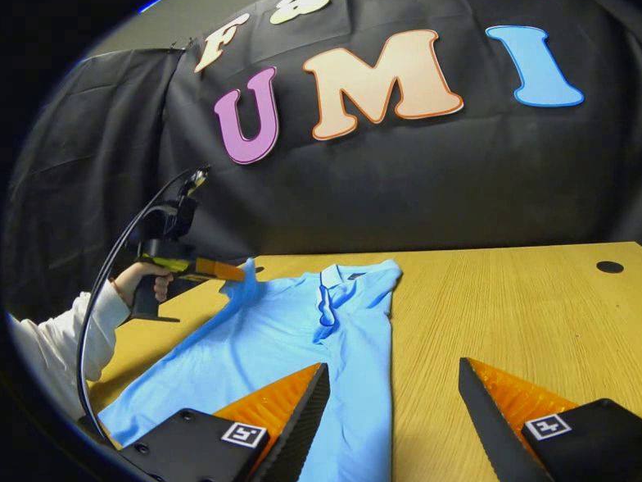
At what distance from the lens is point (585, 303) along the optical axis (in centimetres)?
20.4

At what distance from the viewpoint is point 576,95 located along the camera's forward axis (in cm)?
26.3

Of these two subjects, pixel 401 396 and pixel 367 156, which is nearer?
pixel 401 396

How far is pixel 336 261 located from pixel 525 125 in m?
0.576

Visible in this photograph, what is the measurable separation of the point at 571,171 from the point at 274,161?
0.735 meters

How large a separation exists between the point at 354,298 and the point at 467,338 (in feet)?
0.661

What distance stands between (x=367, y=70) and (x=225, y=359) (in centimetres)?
70.6

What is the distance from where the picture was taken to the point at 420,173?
1.714ft

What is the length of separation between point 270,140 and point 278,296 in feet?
1.527

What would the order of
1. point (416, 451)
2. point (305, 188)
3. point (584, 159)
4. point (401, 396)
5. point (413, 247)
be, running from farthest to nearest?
1. point (305, 188)
2. point (413, 247)
3. point (584, 159)
4. point (401, 396)
5. point (416, 451)

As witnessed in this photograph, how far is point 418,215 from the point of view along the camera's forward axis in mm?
563

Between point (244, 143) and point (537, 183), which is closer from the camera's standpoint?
point (537, 183)

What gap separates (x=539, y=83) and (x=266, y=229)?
0.854m

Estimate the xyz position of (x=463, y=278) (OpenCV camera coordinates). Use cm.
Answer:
(23.9, 7.2, 39.3)

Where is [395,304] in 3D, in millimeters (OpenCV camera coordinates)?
(109, 110, 374)

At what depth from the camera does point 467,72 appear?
387 mm

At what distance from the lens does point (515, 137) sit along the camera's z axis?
382mm

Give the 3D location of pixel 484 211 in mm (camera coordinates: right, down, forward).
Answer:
(342, -78, 477)

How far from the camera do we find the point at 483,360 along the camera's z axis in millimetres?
205

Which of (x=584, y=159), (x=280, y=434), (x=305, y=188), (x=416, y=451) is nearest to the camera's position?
(x=280, y=434)

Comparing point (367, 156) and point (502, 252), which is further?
point (367, 156)

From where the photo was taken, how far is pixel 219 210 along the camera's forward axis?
34.83 inches

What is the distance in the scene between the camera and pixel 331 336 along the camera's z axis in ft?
1.049
